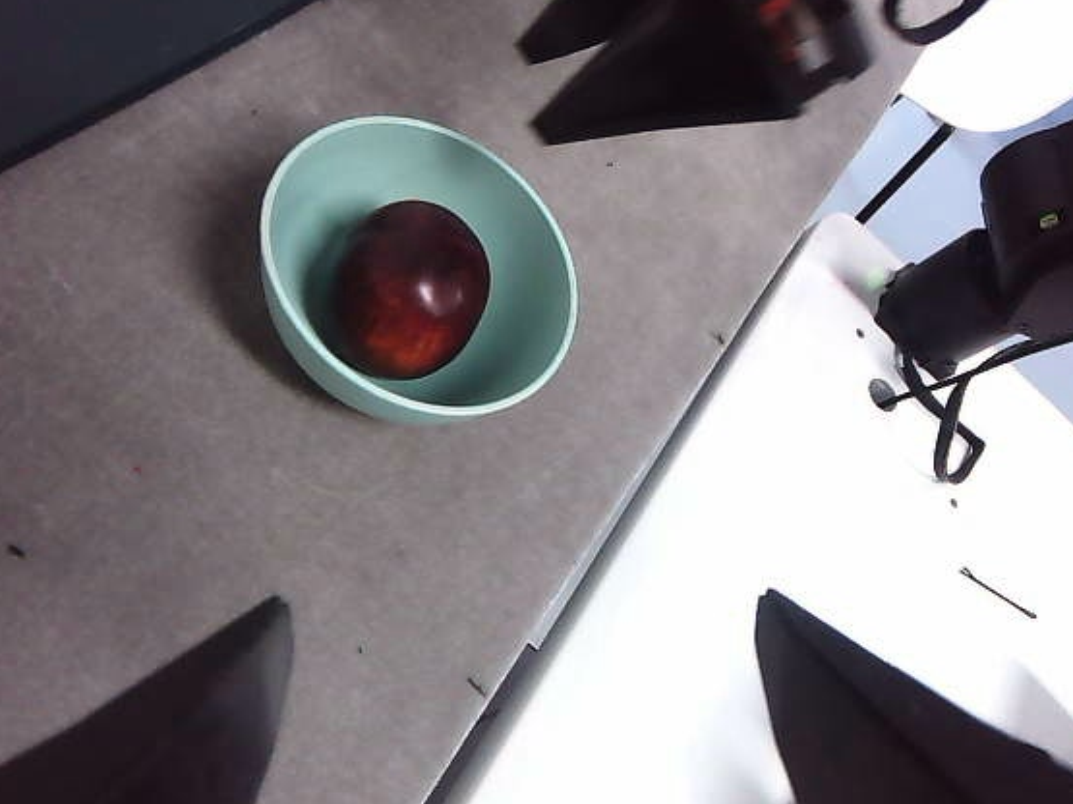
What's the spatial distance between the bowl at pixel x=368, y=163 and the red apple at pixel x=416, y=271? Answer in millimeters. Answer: 62mm.
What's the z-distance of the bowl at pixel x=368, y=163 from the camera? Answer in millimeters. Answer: 341mm.
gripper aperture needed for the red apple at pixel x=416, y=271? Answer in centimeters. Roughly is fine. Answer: 6cm.
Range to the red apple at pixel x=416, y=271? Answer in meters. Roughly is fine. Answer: 0.31m.
